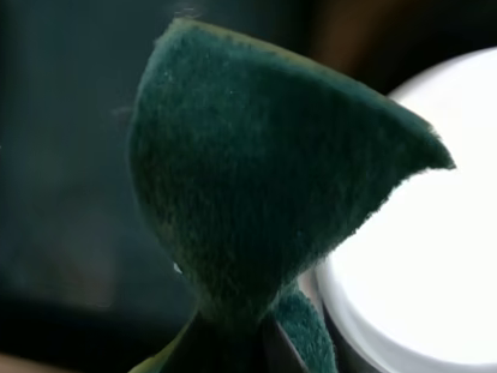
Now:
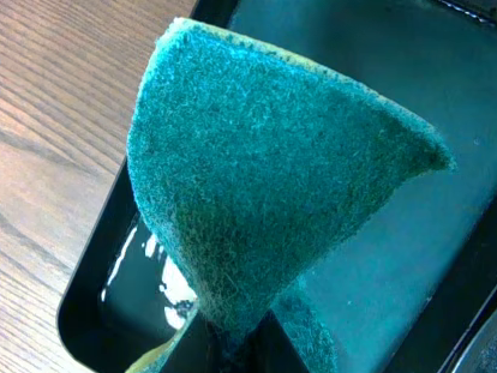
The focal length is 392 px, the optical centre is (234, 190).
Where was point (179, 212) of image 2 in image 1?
moved
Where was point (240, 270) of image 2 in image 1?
moved
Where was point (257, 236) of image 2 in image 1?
moved
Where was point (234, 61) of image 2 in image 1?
moved
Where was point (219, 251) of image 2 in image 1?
moved
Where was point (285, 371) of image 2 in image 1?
on the gripper
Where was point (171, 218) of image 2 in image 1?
moved
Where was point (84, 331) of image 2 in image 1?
out of view
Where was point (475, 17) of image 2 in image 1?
out of view
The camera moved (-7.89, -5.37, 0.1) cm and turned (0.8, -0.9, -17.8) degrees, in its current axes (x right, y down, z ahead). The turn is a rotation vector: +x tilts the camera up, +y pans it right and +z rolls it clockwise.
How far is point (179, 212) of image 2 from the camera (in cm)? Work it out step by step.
Same point in image 1: it moved, so can't triangulate
Depth by eye ≈ 7.6 cm
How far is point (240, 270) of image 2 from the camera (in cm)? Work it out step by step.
Same point in image 1: it moved, so can't triangulate
Depth by eye ≈ 7.5 cm
